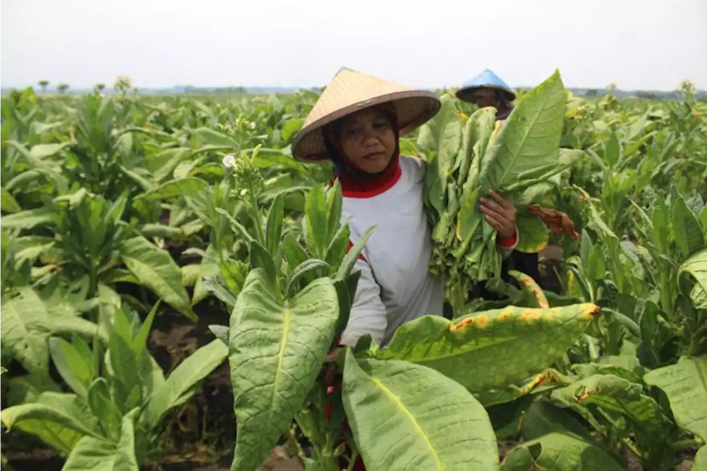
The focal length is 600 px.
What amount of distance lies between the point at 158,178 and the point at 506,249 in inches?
109

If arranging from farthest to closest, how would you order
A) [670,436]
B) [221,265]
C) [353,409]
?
[670,436]
[221,265]
[353,409]

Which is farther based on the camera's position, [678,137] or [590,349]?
[678,137]

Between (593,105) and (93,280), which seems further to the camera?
(593,105)

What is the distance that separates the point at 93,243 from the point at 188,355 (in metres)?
0.75

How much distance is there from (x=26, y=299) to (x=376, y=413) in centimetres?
190

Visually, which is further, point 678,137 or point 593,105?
point 593,105

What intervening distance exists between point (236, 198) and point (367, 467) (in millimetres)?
697

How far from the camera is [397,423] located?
1089 millimetres

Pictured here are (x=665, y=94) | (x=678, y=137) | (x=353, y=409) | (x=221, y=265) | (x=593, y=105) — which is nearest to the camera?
(x=353, y=409)

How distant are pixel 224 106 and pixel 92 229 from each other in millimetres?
7399

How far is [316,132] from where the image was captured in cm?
202

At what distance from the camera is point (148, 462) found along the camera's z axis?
230cm

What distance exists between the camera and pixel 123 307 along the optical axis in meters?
2.39

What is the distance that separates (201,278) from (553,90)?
180 cm

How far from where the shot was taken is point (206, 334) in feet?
11.0

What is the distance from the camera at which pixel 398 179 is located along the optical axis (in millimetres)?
2004

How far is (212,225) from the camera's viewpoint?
3.05 m

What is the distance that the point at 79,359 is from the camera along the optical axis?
2.11 metres

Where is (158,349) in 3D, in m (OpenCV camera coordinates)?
(-1.04, 0.61, 3.20)

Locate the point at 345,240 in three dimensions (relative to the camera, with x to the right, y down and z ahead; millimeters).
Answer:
(-18, 12, 1365)

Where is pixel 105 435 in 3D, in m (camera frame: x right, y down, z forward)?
(-0.85, 0.69, 2.05)

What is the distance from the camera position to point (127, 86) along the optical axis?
5.81m
